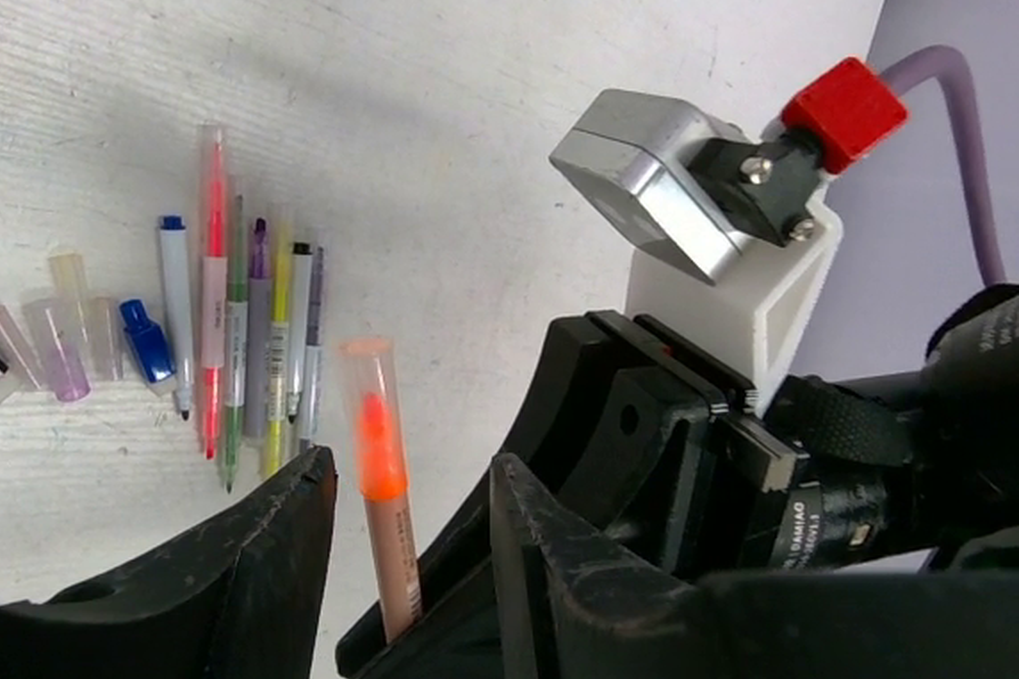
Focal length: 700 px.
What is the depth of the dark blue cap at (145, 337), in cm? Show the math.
True size: about 3.4 cm
Opposite edges: (127, 302), (166, 378)
Size in pixels = sqrt((166 - 127)^2 + (378 - 302)^2) = 85 px
Depth = focal length * true size / size in pixels = 700 * 3.4 / 85 = 28.0 cm
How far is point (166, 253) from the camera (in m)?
0.279
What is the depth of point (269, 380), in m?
0.326
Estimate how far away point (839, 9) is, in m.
0.607
